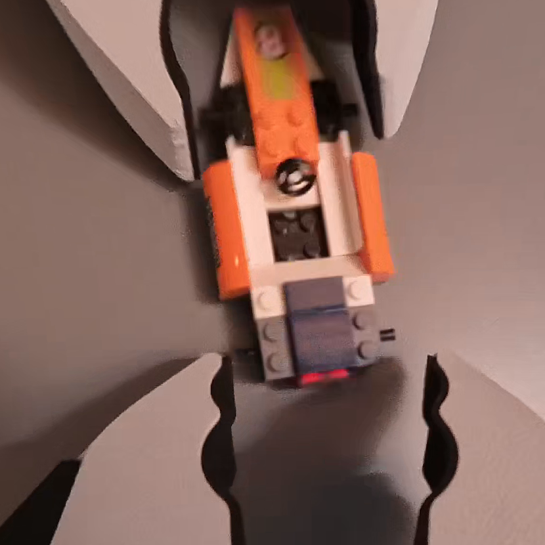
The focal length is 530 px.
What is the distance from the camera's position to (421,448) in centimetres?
14.6

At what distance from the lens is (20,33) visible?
6.84 inches

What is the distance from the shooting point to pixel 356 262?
147 millimetres

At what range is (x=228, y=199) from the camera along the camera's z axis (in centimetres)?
14.5

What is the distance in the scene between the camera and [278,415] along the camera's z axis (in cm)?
14.8

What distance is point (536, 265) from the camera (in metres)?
0.161

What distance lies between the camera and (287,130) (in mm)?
148

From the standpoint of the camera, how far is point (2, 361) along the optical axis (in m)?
0.151

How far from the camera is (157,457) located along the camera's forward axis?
90 mm
